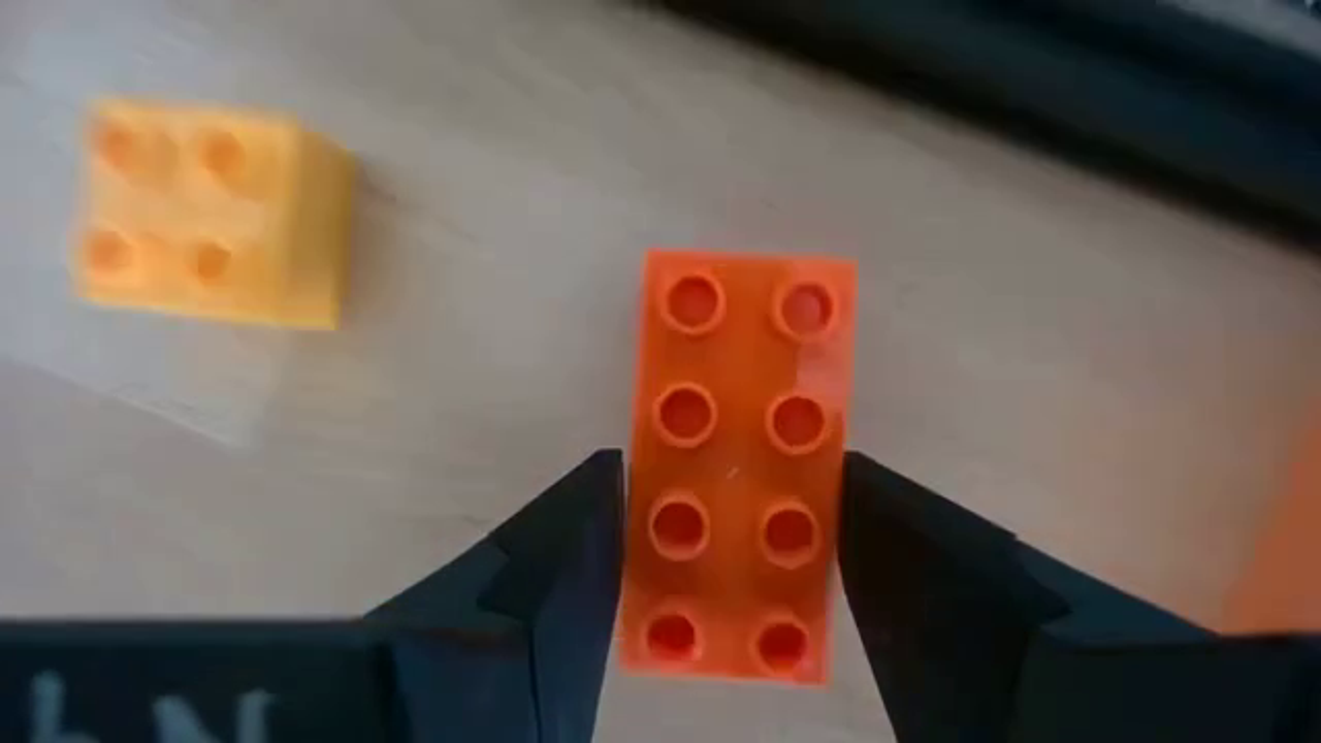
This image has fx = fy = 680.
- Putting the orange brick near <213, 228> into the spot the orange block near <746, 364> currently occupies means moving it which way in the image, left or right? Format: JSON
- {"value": "right"}
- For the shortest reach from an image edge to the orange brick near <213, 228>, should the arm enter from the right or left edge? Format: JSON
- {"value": "left"}
